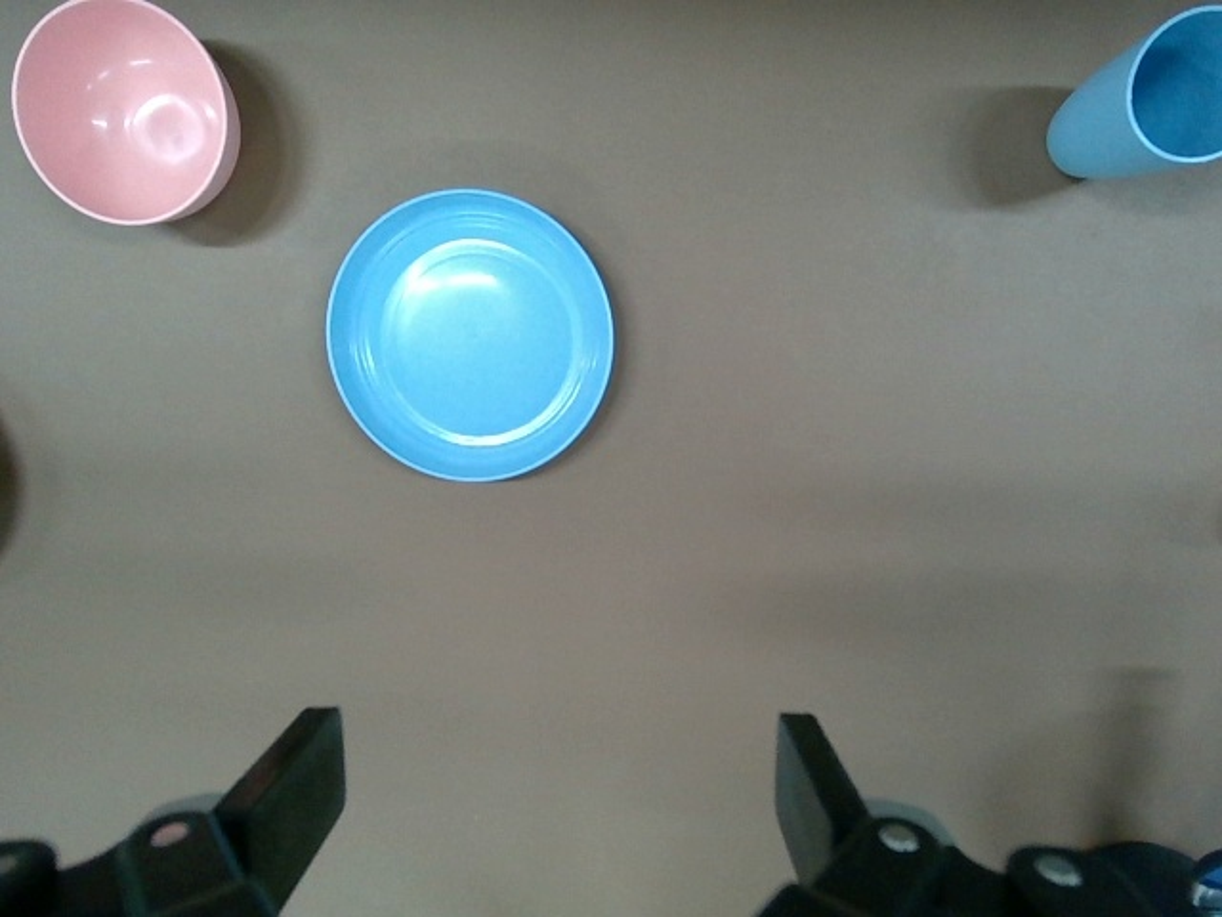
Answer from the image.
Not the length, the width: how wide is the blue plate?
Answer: 7.8 in.
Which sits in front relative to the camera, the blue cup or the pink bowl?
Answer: The blue cup.
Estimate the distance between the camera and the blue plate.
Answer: 20.6 in.
